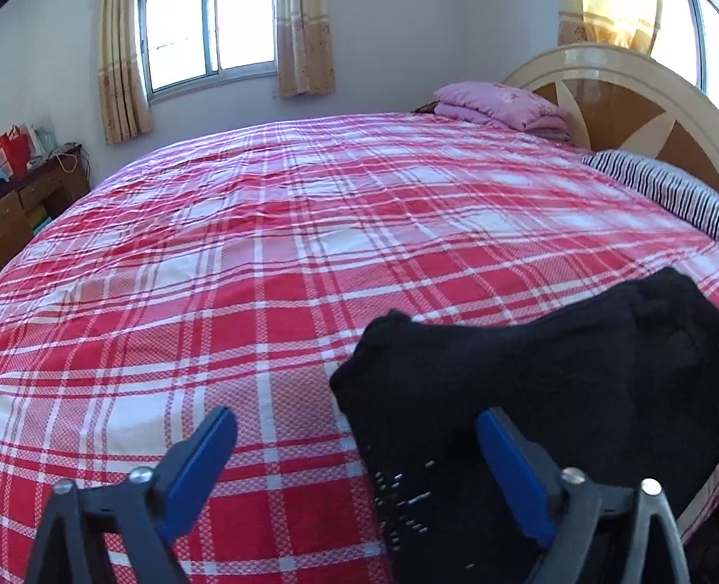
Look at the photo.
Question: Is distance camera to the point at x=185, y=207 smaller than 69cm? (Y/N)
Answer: Y.

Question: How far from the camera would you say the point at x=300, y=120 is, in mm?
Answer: Depth: 1198mm.

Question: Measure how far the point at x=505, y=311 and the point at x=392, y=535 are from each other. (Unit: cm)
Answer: It comes to 16.8cm.

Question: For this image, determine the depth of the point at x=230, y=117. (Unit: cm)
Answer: Roughly 184.6cm from the viewpoint.

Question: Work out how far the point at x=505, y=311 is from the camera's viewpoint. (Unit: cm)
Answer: Looks like 21.1cm.

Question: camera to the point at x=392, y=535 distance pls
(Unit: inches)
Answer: 3.9in or so.

